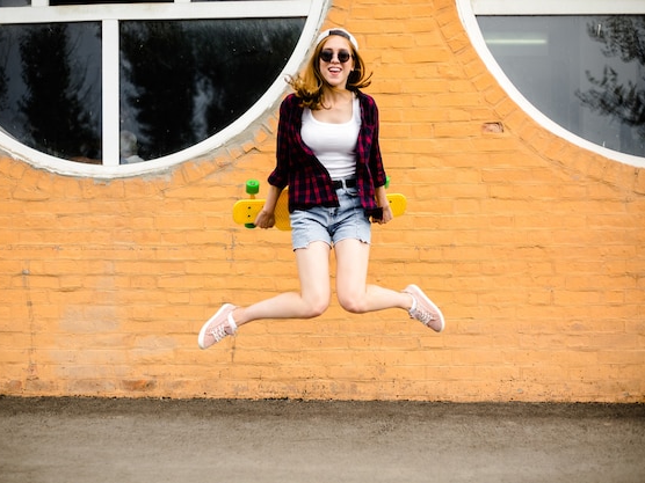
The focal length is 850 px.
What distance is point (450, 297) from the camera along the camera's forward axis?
518 cm

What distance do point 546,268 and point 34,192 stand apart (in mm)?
3226

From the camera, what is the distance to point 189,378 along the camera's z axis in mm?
5263

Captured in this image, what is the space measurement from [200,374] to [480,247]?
190 cm

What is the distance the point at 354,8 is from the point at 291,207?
6.07ft

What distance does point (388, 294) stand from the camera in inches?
155

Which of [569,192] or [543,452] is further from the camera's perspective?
[569,192]

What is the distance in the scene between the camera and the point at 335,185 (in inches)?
149

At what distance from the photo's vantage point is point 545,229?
517 centimetres

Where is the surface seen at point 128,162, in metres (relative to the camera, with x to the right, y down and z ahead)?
(-1.23, -0.50, 5.36)

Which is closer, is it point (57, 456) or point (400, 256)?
point (57, 456)

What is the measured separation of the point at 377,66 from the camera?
5.15m

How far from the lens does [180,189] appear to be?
5.25 meters

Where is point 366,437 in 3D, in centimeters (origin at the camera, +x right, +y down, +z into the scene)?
(23, 105, 455)

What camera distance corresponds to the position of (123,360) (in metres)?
5.29

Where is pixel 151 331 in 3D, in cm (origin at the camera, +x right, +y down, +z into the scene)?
(-107, 56, 527)

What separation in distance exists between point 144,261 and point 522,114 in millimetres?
2496

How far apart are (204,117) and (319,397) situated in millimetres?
1896

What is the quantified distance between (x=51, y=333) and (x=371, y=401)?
6.74 ft

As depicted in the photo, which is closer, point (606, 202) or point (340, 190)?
point (340, 190)

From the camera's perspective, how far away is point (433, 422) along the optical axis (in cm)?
482
